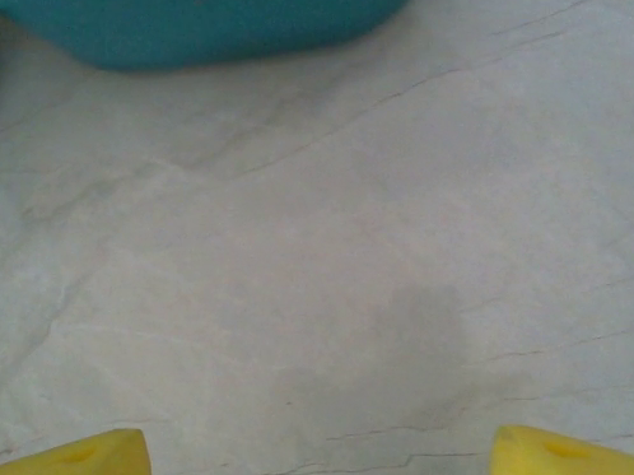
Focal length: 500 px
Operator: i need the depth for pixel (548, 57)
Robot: approx. 6.2 in
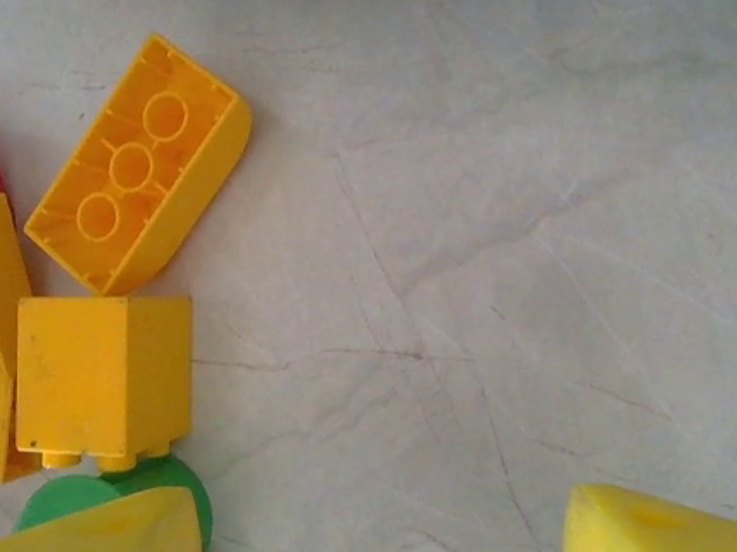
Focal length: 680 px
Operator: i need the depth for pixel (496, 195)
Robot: approx. 6.8 in
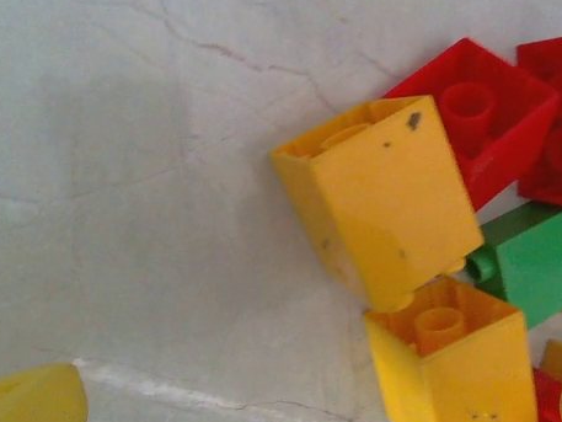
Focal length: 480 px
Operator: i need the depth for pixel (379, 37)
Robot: approx. 5.0 in
